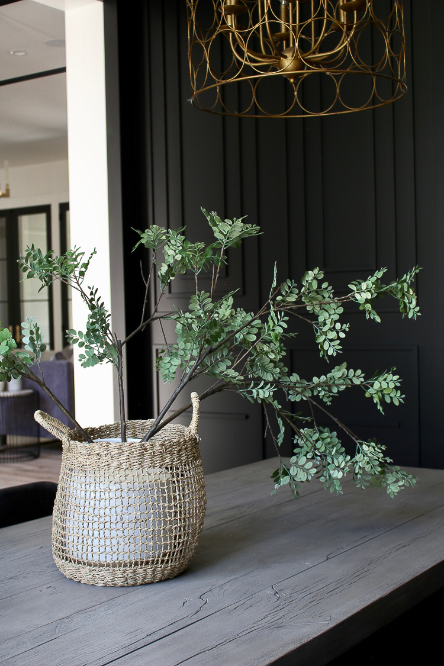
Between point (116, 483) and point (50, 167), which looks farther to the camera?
point (50, 167)

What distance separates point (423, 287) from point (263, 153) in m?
1.07

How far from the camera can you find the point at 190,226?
3773 millimetres

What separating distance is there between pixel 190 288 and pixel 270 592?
275 centimetres

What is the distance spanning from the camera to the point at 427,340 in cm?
310

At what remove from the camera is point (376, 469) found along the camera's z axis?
4.17 feet

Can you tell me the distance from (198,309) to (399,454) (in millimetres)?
2260

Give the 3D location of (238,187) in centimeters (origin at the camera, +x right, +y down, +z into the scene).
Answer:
(8, -75, 361)

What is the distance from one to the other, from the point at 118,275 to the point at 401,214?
1.54m

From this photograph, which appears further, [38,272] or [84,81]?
[84,81]

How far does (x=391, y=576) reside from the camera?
3.70 ft

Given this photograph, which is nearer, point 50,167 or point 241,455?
point 241,455

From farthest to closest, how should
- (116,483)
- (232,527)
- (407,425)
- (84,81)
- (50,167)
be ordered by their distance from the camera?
(50,167)
(84,81)
(407,425)
(232,527)
(116,483)

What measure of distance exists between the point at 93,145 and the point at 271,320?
3.02m

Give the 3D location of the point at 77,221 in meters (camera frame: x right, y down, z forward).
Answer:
(-0.82, -0.63, 3.97)

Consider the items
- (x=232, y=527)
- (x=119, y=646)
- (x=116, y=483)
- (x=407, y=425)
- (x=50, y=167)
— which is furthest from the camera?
(x=50, y=167)

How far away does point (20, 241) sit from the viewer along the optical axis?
9.67 meters

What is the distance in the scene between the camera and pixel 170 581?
1135mm

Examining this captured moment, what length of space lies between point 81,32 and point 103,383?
1.95 m

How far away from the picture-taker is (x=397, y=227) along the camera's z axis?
10.4 feet

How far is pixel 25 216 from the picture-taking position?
31.7 feet

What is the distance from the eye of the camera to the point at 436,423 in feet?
10.1

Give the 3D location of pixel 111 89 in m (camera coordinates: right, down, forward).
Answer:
(-0.60, -1.34, 3.84)
